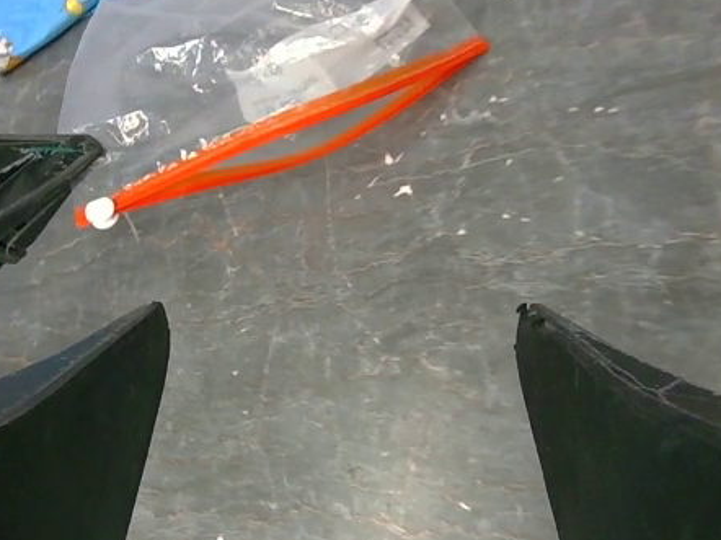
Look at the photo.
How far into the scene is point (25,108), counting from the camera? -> about 22.6 inches
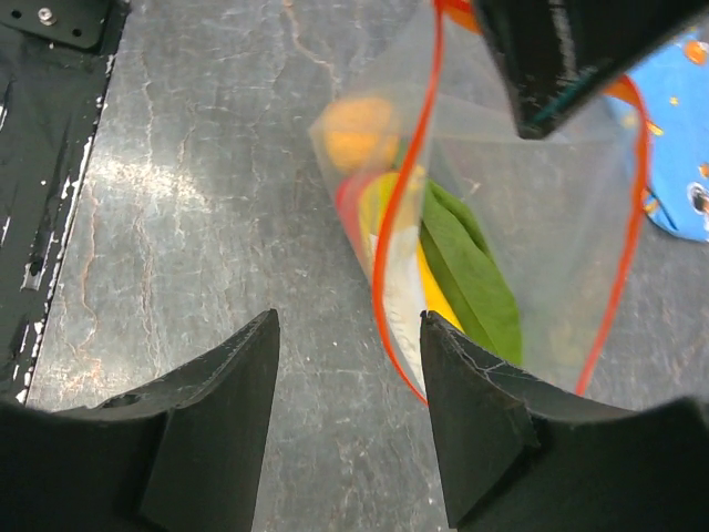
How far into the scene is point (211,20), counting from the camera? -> about 14.3 inches
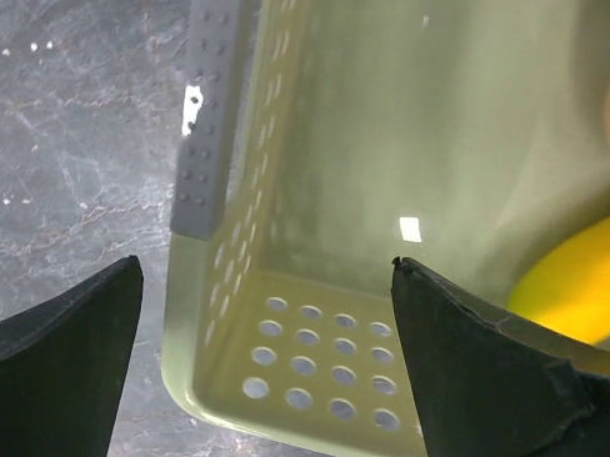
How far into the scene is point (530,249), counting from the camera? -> about 8.2 inches
